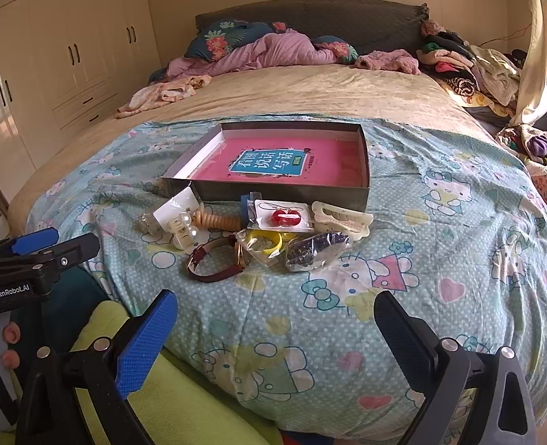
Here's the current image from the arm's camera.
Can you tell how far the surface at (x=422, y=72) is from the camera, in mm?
1216

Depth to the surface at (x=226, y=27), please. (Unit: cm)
121.4

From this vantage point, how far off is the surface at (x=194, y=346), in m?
0.231

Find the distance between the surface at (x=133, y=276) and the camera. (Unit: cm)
27.3

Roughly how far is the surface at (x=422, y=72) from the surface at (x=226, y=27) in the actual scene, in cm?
138.6

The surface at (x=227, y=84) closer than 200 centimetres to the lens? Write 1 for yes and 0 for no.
1

